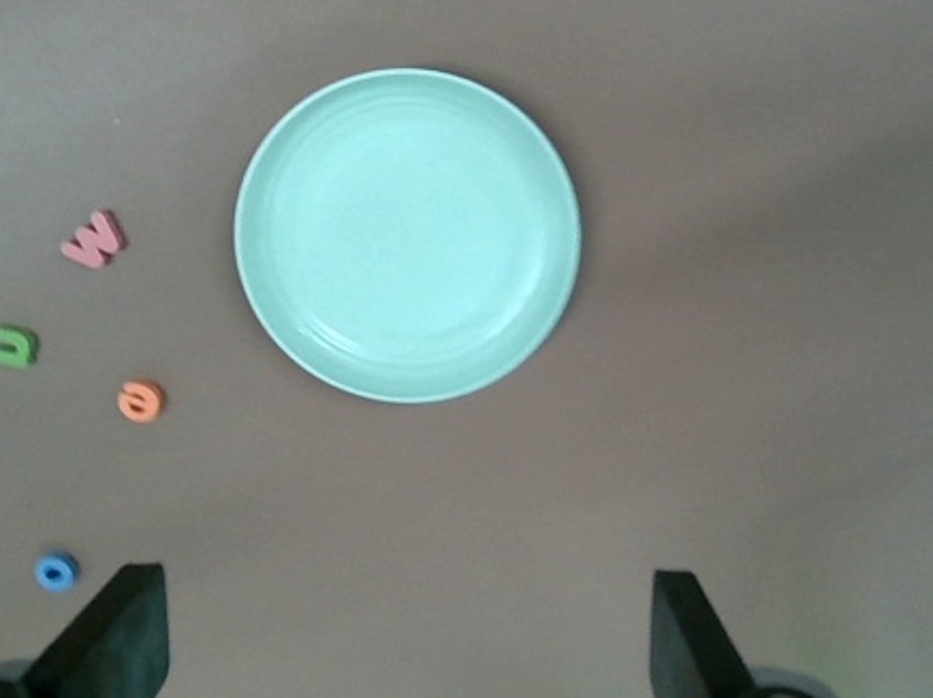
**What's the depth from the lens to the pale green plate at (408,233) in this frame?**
499 millimeters

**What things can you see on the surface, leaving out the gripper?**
A plate and four small colourful letter-shaped pieces.

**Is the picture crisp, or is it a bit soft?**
It is a bit soft and low in detail, though the main shapes are still clear.

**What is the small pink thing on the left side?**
It is a pink toy letter that looks like a W or an M.

